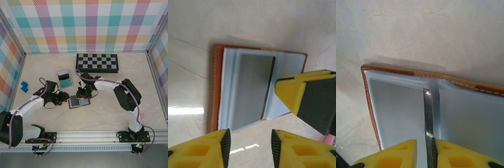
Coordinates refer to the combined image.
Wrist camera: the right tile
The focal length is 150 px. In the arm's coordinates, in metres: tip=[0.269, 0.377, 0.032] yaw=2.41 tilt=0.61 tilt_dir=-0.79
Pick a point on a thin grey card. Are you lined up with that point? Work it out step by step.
Thin grey card: at (428, 113)
Spot straight below the gripper: (431, 139)
Error right in the image ≈ -0.003 m
Error up in the image ≈ 0.020 m
Image right, in the arm's axes = (cos(yaw), sin(yaw)) = (cos(2.41), sin(2.41)) = (-0.744, 0.668)
Image up, in the arm's axes = (-sin(yaw), cos(yaw)) = (-0.668, -0.744)
Move = error right · image right + error up · image up = -0.003 · (-0.744, 0.668) + 0.020 · (-0.668, -0.744) = (-0.011, -0.017) m
New position = tip + move = (0.269, 0.377) + (-0.011, -0.017) = (0.258, 0.360) m
Distance to move = √((-0.011)² + (-0.017)²) = 0.02025 m
Lined up (within 0.02 m)? 0.02025 ≥ 0.02, so no
